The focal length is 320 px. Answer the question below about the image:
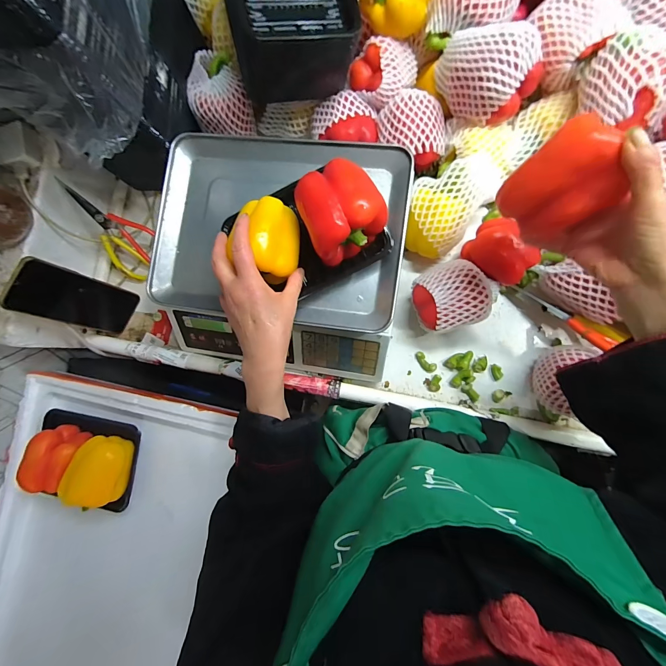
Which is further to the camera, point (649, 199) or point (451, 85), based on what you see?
point (451, 85)

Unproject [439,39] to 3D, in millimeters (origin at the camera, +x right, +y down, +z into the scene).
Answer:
(141, -386, 418)

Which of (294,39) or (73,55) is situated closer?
(73,55)

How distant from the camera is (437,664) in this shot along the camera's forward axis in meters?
0.15

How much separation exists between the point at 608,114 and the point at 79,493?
0.81 metres

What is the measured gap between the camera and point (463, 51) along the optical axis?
1.253 feet

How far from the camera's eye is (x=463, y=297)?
1.368 ft

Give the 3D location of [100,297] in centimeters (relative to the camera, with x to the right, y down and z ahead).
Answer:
(-41.6, -6.2, 56.6)

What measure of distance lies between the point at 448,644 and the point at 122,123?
527 mm

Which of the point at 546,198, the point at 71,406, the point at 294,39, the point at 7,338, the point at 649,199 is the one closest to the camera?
the point at 649,199

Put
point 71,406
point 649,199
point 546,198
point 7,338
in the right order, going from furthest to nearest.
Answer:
1. point 71,406
2. point 7,338
3. point 546,198
4. point 649,199

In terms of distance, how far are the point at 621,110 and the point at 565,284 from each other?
19.5cm

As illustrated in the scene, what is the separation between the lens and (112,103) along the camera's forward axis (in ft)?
1.11

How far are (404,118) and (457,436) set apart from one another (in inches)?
16.58

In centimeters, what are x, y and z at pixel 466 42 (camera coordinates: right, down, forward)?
(16.0, -34.8, 38.0)

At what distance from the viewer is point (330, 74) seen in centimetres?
43.1

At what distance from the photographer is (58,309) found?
47.5 cm

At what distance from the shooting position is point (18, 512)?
1.705 feet

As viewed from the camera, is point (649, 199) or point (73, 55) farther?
point (73, 55)

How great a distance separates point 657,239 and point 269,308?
13.11 inches

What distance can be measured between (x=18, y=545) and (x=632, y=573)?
80.4 cm

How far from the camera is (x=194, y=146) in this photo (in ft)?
1.41

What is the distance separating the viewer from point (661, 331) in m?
0.27
